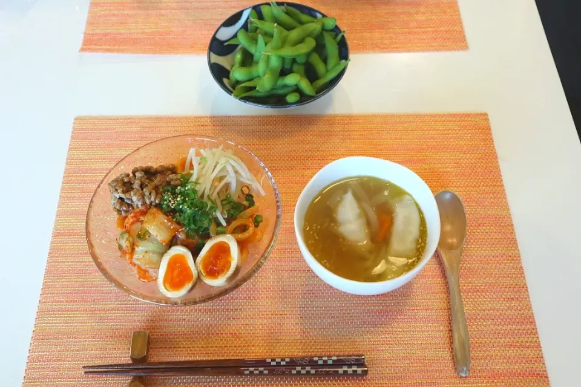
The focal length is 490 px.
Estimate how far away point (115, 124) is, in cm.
51.8
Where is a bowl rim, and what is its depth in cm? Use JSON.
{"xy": [221, 292], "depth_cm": 39.2}
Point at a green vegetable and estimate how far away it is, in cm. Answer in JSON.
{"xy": [272, 63], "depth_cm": 47.5}
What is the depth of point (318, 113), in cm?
52.6
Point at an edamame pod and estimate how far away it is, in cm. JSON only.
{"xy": [295, 49], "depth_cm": 47.4}
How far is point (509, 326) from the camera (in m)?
0.415
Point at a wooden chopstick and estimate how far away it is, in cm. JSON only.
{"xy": [239, 371], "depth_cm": 39.5}
